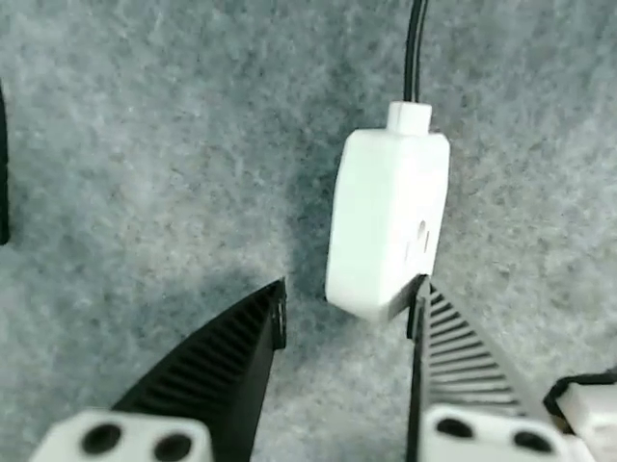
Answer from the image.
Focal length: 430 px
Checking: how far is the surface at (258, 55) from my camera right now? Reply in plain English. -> The estimated depth of the surface at (258, 55) from the camera is 0.118 metres.
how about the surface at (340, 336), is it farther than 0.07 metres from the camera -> yes
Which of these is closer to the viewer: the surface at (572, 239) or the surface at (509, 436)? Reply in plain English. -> In the comparison between the surface at (572, 239) and the surface at (509, 436), the closer to the camera is the surface at (509, 436).
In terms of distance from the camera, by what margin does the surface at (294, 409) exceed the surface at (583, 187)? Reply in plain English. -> Measured from the camera, the surface at (294, 409) sits behind the surface at (583, 187) by 0.038 metres.
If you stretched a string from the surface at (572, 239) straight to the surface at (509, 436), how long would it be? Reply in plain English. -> From the surface at (572, 239) to the surface at (509, 436) it is 0.085 metres.
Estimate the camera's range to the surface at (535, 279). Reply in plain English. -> The z-distance from the camera to the surface at (535, 279) is 0.140 metres.
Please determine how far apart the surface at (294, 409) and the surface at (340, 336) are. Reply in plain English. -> Between the surface at (294, 409) and the surface at (340, 336), the distance is 0.038 metres.
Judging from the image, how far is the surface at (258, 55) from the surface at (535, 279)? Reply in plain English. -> Measured in 3D, the distance from the surface at (258, 55) to the surface at (535, 279) is 0.109 metres.
